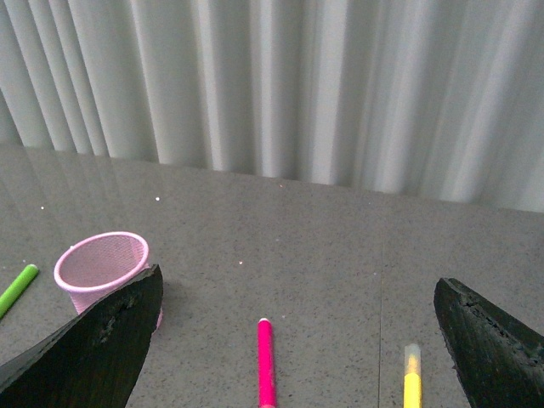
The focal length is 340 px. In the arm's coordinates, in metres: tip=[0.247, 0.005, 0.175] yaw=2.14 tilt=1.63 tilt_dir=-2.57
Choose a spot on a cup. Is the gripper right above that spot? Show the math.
Cup: pixel (100, 268)
Spot straight below the gripper: below the picture
Error right in the picture ≈ -0.209 m
Error up in the picture ≈ 0.231 m
Picture right, in the arm's axes = (cos(yaw), sin(yaw)) = (cos(2.14), sin(2.14)) = (-0.539, 0.842)
Picture up, in the arm's axes = (-sin(yaw), cos(yaw)) = (-0.842, -0.539)
Move = error right * picture right + error up * picture up = -0.209 * (-0.539, 0.842) + 0.231 * (-0.842, -0.539) = (-0.082, -0.300) m
New position = tip + move = (0.247, 0.005) + (-0.082, -0.300) = (0.165, -0.295) m
Length of the move = sqrt((-0.082)^2 + (-0.300)^2) = 0.311 m
Lined up (within 0.02 m)? 0.311 >= 0.02, so no
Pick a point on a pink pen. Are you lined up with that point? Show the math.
Pink pen: pixel (266, 362)
Spot straight below the gripper: below the picture
Error right in the picture ≈ -0.021 m
Error up in the picture ≈ 0.152 m
Picture right, in the arm's axes = (cos(yaw), sin(yaw)) = (cos(2.14), sin(2.14)) = (-0.539, 0.842)
Picture up, in the arm's axes = (-sin(yaw), cos(yaw)) = (-0.842, -0.539)
Move = error right * picture right + error up * picture up = -0.021 * (-0.539, 0.842) + 0.152 * (-0.842, -0.539) = (-0.117, -0.100) m
New position = tip + move = (0.247, 0.005) + (-0.117, -0.100) = (0.130, -0.095) m
Length of the move = sqrt((-0.117)^2 + (-0.100)^2) = 0.154 m
Lined up (within 0.02 m)? 0.154 >= 0.02, so no
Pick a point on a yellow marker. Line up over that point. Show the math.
Yellow marker: pixel (411, 378)
Spot straight below the gripper: below the picture
Error right in the picture ≈ 0.118 m
Error up in the picture ≈ 0.135 m
Picture right, in the arm's axes = (cos(yaw), sin(yaw)) = (cos(2.14), sin(2.14)) = (-0.539, 0.842)
Picture up, in the arm's axes = (-sin(yaw), cos(yaw)) = (-0.842, -0.539)
Move = error right * picture right + error up * picture up = 0.118 * (-0.539, 0.842) + 0.135 * (-0.842, -0.539) = (-0.177, 0.027) m
New position = tip + move = (0.247, 0.005) + (-0.177, 0.027) = (0.070, 0.032) m
Length of the move = sqrt((-0.177)^2 + 0.027^2) = 0.179 m
Lined up before moving (within 0.02 m)? 0.179 >= 0.02, so no
